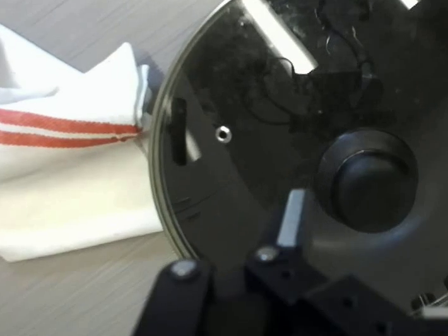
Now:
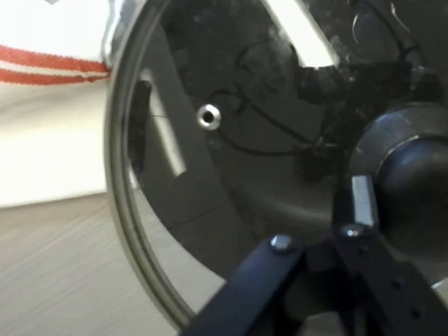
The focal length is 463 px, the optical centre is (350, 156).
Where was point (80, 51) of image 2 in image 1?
[115, 116]
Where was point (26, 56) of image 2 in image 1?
[68, 124]
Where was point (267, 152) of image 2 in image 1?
hidden
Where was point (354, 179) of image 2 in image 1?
moved
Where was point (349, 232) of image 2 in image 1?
on the gripper
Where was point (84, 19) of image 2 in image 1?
[116, 87]
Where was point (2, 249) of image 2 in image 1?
[39, 295]
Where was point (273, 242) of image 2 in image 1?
on the gripper
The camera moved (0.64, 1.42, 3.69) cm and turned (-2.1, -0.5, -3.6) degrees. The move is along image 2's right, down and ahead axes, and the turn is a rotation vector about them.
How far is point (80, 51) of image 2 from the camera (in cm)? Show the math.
In image 1: (115, 116)
Lens distortion: small
With the camera's turn undone = (115, 116) rotated by (2.1, 0.5, 3.6) degrees = (123, 84)
Shift in x = 123 - 80 = 43 px
Pixels from centre = 123 - 350 = -227 px
Depth = (focal length × move right - pixels from centre × move ahead) / shift = (463 × 0.64 - (-227) × 3.69) / 43 = (296.32 - (-837.63)) / 43 = 1133.95 / 43 = 26.4 cm
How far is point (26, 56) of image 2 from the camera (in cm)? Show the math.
In image 1: (68, 124)
Lens distortion: small
With the camera's turn undone = (68, 124) rotated by (2.1, 0.5, 3.6) degrees = (76, 90)
Shift in x = 76 - 26 = 50 px
Pixels from centre = 76 - 350 = -274 px
Depth = (focal length × move right - pixels from centre × move ahead) / shift = (463 × 0.64 - (-274) × 3.69) / 50 = (296.32 - (-1011.06)) / 50 = 1307.38 / 50 = 26.1 cm
